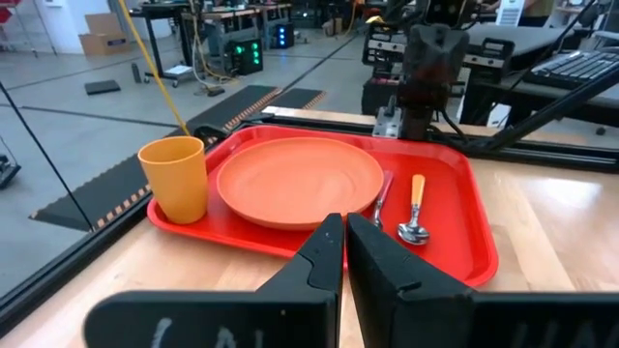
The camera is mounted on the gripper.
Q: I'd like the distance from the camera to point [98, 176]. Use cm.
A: 223.3 centimeters
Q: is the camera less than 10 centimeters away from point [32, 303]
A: No
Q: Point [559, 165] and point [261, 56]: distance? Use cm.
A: 521.0 centimeters
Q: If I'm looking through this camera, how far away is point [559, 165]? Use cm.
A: 56.0 centimeters
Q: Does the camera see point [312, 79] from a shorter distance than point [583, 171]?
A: No
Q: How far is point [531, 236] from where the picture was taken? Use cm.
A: 40.7 centimeters
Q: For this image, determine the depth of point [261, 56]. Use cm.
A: 520.1 centimeters
